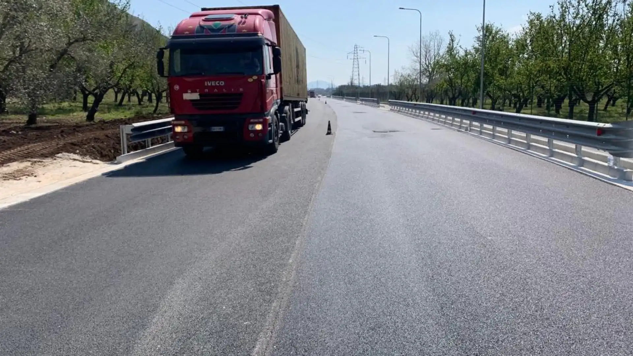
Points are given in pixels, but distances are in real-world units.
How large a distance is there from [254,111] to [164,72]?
2.49 meters

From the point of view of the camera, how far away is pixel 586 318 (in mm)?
4152

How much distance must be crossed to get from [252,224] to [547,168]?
7.45m

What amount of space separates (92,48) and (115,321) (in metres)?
26.5

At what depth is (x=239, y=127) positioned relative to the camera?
13961 mm

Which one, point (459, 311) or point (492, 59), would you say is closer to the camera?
point (459, 311)

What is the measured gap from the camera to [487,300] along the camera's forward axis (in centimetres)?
458

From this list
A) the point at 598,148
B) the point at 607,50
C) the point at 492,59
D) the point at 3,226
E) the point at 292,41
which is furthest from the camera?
the point at 492,59

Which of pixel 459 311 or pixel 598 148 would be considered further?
pixel 598 148

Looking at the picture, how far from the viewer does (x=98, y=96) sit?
105ft

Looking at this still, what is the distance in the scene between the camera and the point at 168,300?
469 cm

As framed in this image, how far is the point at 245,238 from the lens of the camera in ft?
21.8

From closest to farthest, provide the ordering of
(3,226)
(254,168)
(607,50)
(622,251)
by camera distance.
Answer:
(622,251) → (3,226) → (254,168) → (607,50)

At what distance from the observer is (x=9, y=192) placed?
10297 millimetres

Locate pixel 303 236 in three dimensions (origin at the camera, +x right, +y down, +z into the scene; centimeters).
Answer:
(-16, 71, 668)

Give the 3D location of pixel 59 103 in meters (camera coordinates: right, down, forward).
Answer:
(-20.00, -5.77, 42.62)

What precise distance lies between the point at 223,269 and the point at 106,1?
36.8 metres

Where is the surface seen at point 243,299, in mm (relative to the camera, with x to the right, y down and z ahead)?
(-622, 1042, 4680)

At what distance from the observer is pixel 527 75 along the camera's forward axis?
146 ft

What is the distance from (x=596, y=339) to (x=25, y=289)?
4789 millimetres

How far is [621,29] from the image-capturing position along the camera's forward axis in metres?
37.2

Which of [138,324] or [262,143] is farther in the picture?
[262,143]

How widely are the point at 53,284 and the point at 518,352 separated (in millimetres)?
4116
